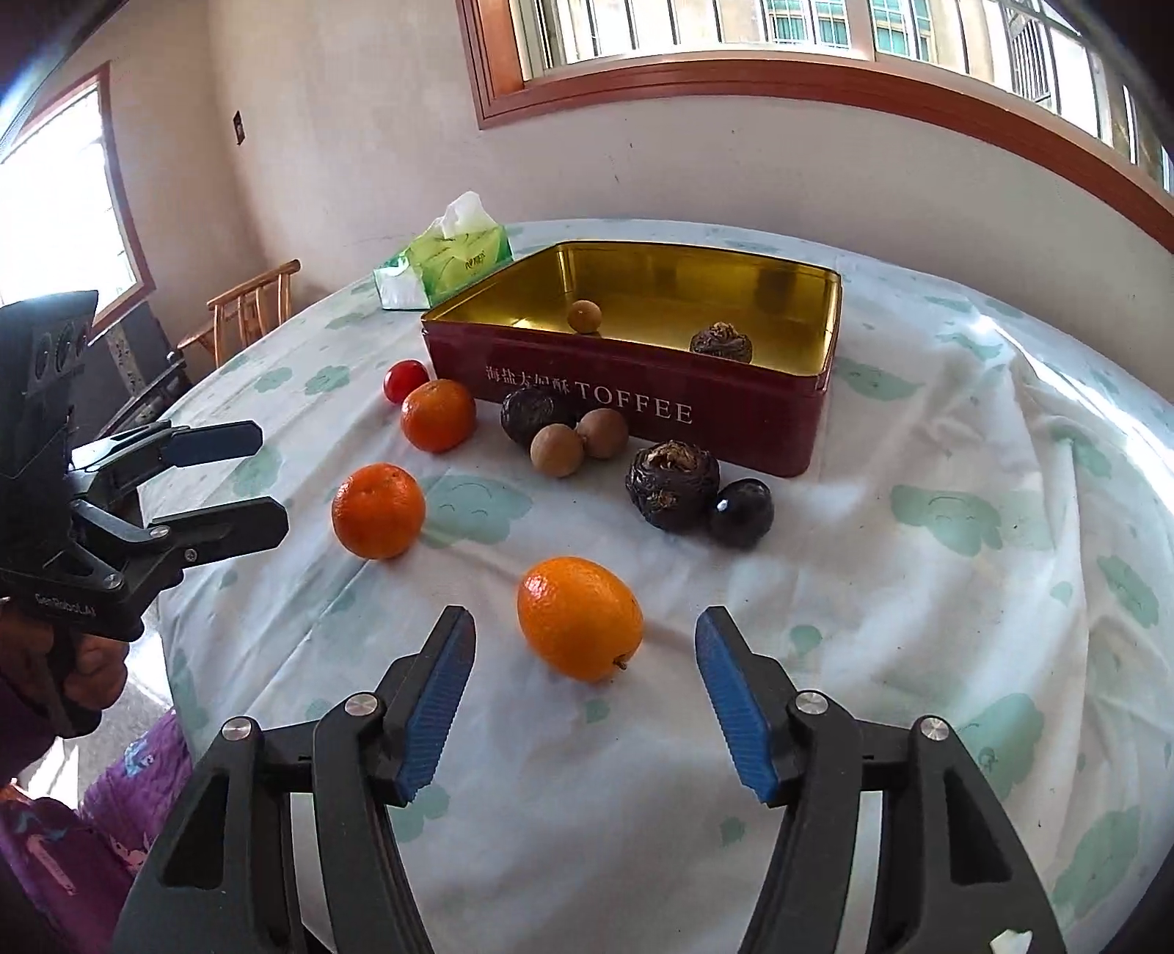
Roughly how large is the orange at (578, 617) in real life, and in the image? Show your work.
Physical size ~ 4.1 cm
Opposite edges: (527, 571), (627, 661)
Size in pixels = sqrt((627 - 527)**2 + (661 - 571)**2) = 135 px
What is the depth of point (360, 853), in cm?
4.0
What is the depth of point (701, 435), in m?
0.201
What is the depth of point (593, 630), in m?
0.122
